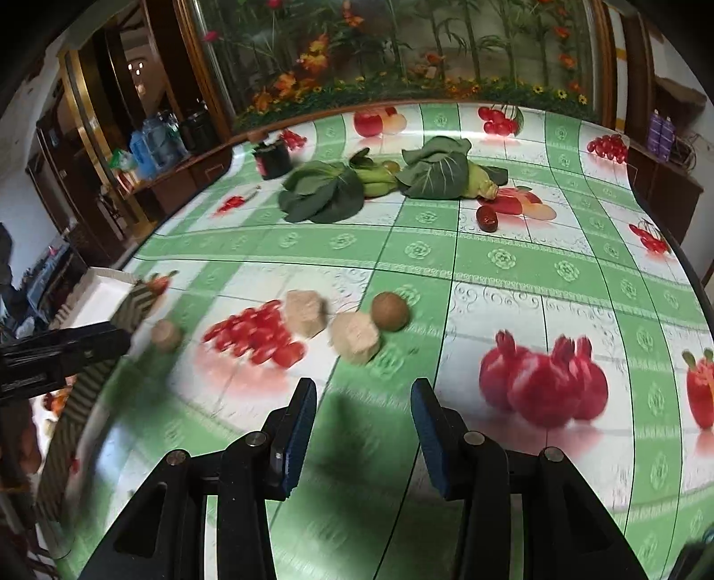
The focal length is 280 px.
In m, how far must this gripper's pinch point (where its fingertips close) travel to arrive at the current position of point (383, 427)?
0.024

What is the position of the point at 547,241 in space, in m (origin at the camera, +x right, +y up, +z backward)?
(0.168, 0.068, -0.198)

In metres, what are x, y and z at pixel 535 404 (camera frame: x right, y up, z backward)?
(0.096, -0.048, -0.123)

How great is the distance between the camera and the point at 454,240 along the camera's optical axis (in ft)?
0.708

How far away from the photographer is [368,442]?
0.431 ft

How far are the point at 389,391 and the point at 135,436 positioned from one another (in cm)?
20.3

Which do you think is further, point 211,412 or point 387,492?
point 211,412

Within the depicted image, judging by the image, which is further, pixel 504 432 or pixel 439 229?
pixel 439 229

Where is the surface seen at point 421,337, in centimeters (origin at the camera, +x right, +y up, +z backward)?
(3.8, -1.2, -16.4)

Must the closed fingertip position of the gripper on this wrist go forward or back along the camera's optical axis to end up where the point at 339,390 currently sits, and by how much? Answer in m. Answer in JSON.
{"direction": "forward", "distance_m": 0.024}

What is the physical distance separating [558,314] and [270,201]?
356 millimetres

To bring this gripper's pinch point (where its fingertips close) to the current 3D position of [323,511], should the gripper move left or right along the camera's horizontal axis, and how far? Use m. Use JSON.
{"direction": "left", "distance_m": 0.019}

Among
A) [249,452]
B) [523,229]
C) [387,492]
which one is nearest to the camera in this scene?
[249,452]

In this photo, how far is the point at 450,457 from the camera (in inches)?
2.73

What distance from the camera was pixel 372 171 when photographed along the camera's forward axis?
271mm

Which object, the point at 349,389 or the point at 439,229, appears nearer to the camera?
the point at 349,389

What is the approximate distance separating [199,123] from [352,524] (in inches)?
62.84

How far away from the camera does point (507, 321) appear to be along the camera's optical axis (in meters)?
0.159

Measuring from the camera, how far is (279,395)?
15.7cm

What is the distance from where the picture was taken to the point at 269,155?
368 millimetres

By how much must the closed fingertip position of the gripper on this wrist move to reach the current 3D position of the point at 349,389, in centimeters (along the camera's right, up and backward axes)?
(-0.7, -0.4, -2.3)

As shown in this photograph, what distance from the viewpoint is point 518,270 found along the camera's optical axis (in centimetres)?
18.4

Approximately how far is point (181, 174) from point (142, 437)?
1494mm

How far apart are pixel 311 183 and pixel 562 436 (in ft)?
1.040

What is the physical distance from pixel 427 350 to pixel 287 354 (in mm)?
88

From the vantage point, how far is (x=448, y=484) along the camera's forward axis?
0.203 ft

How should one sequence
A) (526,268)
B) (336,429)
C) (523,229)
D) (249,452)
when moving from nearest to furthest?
(249,452) < (336,429) < (526,268) < (523,229)
